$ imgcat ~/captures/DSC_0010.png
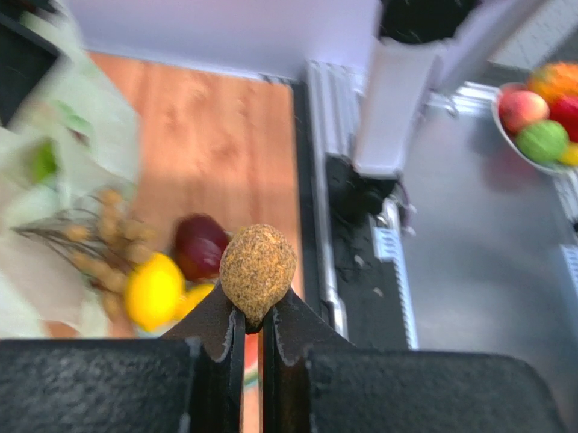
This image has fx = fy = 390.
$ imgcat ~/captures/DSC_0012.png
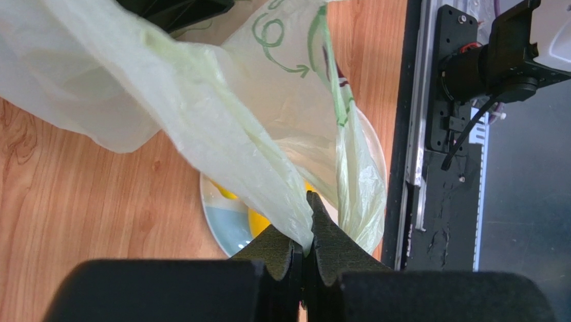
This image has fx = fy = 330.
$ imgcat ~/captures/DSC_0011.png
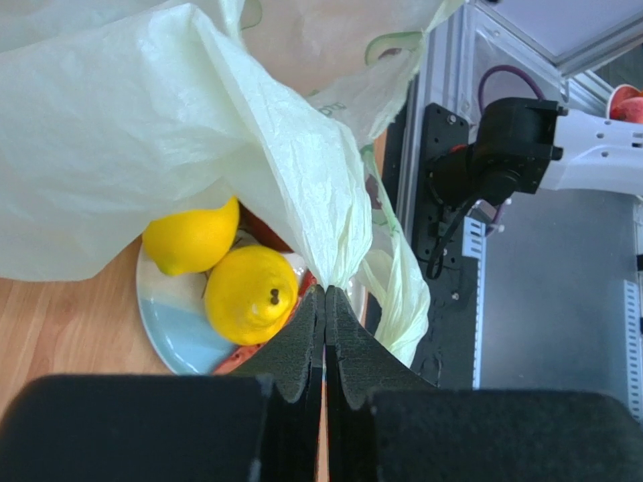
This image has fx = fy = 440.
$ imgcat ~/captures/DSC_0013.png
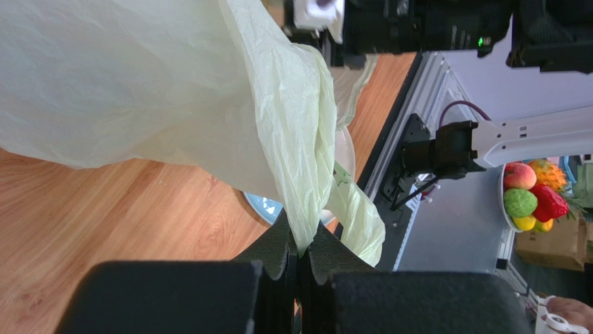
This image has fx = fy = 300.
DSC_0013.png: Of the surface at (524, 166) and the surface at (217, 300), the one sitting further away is the surface at (524, 166).
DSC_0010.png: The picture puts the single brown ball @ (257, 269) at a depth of 0.09 meters.
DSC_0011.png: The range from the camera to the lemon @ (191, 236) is 0.30 meters.
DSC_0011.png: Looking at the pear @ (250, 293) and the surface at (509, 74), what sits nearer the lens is the pear @ (250, 293).
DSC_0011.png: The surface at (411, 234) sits 0.49 meters from the camera.
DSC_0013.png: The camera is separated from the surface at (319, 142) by 0.11 meters.
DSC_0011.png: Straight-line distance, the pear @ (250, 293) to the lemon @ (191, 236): 0.06 meters.
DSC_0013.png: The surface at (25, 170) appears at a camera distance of 0.26 meters.
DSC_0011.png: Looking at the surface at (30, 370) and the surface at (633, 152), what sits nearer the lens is the surface at (30, 370).
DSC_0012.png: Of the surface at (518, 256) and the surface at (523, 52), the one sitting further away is the surface at (518, 256).
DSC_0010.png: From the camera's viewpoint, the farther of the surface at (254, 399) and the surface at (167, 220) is the surface at (167, 220).
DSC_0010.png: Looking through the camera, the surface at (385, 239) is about 0.63 meters away.
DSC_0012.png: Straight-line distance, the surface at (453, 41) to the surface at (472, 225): 0.25 meters.
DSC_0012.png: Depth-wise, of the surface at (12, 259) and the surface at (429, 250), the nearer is the surface at (12, 259).
